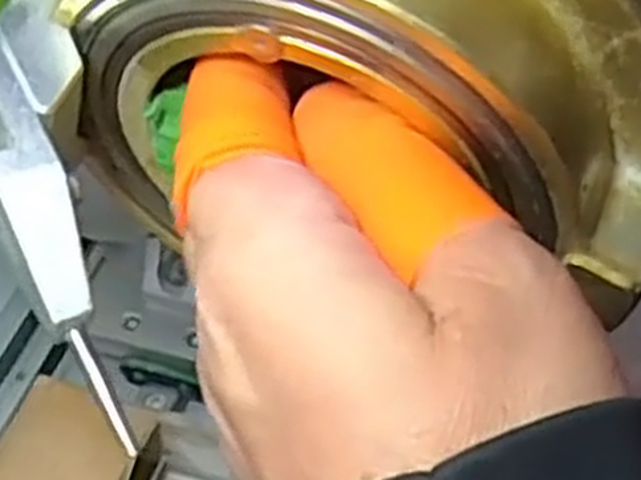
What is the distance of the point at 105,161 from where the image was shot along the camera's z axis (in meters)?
0.206

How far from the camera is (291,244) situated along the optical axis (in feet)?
0.466

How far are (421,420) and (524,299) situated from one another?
0.022m

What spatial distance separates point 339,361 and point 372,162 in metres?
0.045

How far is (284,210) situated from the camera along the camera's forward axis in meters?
0.147

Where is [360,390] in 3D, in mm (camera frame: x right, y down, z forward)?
(5, 18, 129)

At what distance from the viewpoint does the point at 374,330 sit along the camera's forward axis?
0.130 m

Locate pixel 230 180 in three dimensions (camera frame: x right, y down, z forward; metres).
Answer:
(-0.012, -0.008, 0.152)

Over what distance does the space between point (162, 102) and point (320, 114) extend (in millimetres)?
33

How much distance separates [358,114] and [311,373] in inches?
1.98

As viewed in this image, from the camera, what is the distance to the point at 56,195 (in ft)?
0.542

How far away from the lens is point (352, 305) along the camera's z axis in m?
0.133

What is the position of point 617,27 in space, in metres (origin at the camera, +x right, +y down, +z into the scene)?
(0.045, -0.032, 0.157)

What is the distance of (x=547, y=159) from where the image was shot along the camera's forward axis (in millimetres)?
158

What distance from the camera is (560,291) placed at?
138 millimetres

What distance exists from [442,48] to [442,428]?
54 millimetres

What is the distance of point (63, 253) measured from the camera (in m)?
0.163
